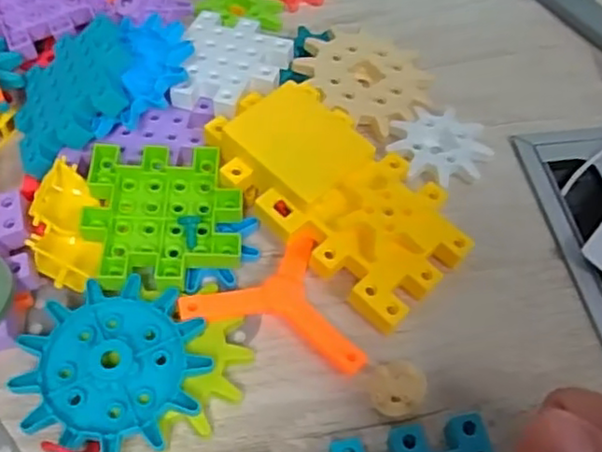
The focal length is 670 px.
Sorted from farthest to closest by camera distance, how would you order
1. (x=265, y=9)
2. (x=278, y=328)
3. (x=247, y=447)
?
(x=265, y=9) > (x=278, y=328) > (x=247, y=447)

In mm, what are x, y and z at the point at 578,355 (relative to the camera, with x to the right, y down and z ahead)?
(118, 55, 293)

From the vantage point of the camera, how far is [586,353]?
0.29 m

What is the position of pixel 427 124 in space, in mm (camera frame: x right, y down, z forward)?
(66, -53, 354)

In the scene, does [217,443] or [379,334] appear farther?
[379,334]

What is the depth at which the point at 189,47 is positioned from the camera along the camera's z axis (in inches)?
12.97

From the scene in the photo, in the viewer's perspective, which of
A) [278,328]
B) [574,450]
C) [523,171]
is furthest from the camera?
[523,171]

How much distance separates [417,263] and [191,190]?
0.11 m

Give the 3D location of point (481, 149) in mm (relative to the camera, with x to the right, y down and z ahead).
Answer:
(91, -38, 344)

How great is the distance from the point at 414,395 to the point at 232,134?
14.2 centimetres

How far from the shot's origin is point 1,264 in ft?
0.90

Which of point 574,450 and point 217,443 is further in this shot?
point 217,443

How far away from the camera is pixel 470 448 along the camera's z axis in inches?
10.07

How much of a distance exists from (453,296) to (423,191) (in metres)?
0.05

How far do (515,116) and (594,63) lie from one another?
6.9cm

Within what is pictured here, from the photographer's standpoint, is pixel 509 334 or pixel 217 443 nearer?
pixel 217 443

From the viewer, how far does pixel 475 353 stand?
29.2 cm

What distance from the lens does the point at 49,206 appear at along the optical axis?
304 mm

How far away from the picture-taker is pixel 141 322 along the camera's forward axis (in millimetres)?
278

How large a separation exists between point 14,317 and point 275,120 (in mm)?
149

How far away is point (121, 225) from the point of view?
0.30 meters

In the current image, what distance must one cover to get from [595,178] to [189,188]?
7.94 inches

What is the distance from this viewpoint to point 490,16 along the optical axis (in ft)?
1.35
